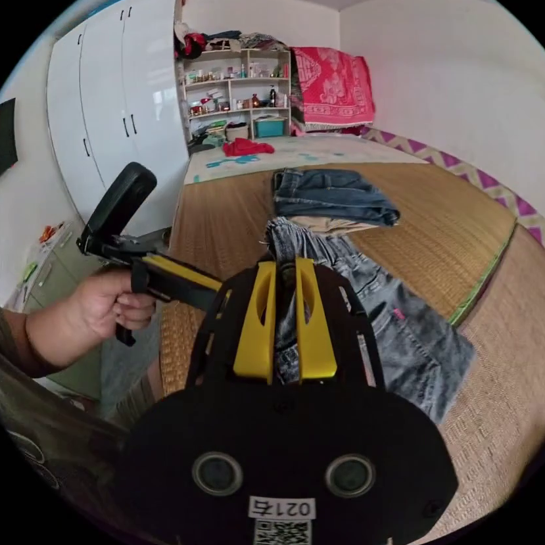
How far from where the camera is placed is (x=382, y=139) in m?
2.314

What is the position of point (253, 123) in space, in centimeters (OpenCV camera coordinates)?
(-38.4, -252.5, 255.9)

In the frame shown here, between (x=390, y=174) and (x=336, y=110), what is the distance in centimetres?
203.0

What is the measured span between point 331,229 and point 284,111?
3.193 meters

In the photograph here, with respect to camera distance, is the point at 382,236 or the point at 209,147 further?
the point at 209,147

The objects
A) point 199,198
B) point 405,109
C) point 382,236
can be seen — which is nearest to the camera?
point 382,236

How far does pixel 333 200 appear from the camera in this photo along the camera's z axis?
2.117 ft

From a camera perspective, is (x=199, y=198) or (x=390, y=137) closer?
(x=199, y=198)

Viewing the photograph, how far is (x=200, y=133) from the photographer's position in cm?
238.8

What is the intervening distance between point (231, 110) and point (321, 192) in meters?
2.908

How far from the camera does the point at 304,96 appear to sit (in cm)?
198.7

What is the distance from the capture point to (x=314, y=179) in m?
0.738

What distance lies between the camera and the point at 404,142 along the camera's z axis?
1.945 m

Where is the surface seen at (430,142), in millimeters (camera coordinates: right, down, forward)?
(2159, -1772, 1557)

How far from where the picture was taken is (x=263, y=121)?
2521 mm

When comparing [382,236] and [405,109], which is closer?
[382,236]

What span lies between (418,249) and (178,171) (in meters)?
2.836

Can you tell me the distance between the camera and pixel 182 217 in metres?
0.849

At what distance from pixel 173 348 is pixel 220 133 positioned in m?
3.280

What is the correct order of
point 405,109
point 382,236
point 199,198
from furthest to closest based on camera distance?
point 405,109 → point 199,198 → point 382,236

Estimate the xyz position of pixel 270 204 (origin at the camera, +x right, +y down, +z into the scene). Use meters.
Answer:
(-0.013, -0.311, 0.812)

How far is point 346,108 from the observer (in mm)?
2135

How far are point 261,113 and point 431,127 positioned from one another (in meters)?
2.745
